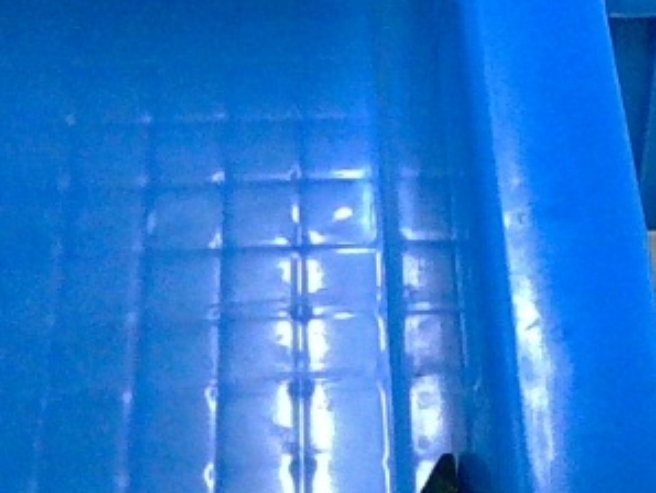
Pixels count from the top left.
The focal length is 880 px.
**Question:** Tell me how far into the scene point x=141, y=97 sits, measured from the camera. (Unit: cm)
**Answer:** 27.3 centimetres

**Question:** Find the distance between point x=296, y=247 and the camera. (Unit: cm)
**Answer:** 25.2 centimetres

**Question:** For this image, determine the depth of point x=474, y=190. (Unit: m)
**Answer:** 0.086 metres

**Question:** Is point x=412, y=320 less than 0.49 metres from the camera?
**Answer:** Yes

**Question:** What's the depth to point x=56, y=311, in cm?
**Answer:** 24.8 centimetres

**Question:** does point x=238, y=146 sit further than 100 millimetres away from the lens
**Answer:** Yes

